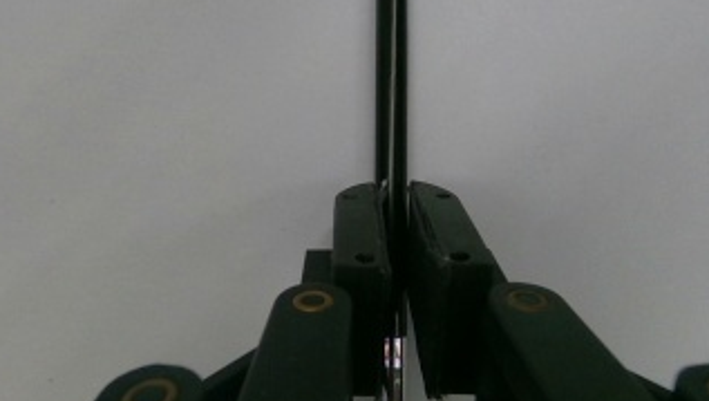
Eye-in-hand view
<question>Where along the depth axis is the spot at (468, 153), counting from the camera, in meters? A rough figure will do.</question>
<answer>0.11 meters</answer>
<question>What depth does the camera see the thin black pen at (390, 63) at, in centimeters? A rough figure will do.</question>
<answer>11 centimeters</answer>
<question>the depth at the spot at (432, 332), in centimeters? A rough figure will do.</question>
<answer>8 centimeters</answer>
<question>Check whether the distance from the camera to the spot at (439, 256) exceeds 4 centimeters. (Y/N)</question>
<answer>Y</answer>
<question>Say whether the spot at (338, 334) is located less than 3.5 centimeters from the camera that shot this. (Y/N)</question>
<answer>N</answer>
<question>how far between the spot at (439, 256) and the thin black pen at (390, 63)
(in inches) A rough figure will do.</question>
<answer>2 inches</answer>
